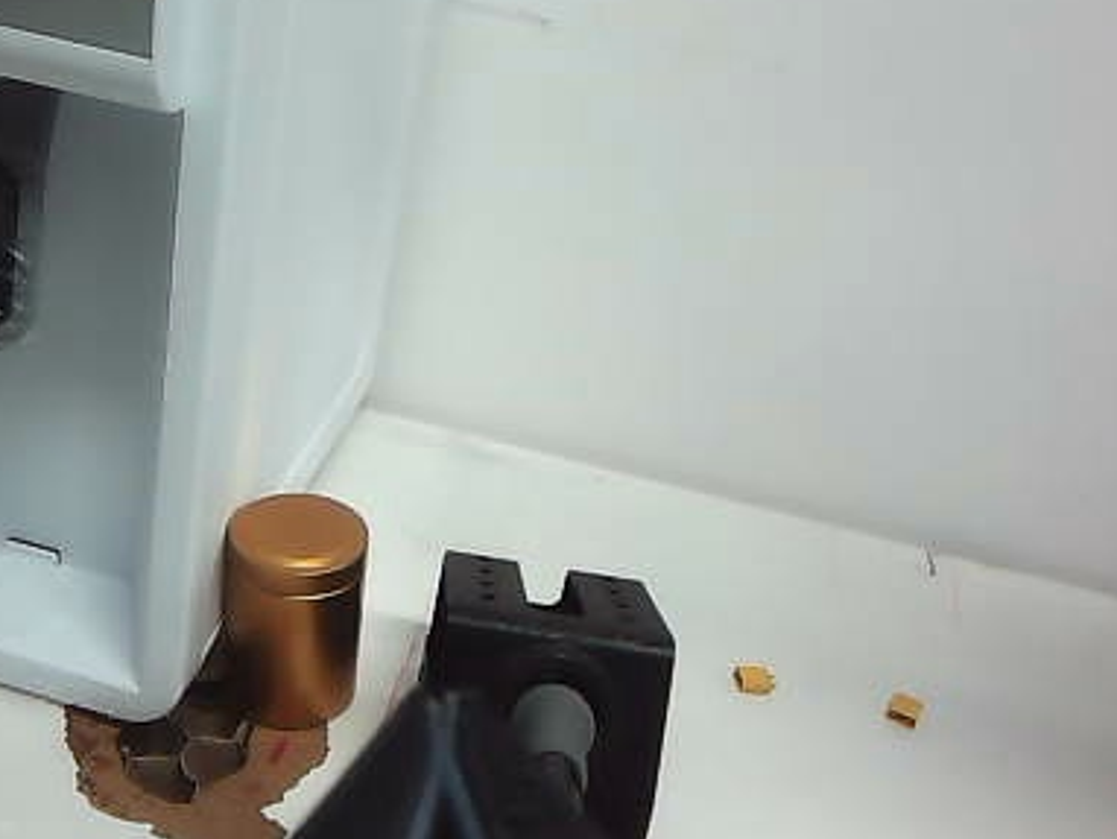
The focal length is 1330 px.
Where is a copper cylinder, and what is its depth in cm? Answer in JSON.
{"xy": [293, 545], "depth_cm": 42.3}
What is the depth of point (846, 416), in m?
0.60
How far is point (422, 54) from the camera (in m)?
0.56
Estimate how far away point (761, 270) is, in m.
0.58
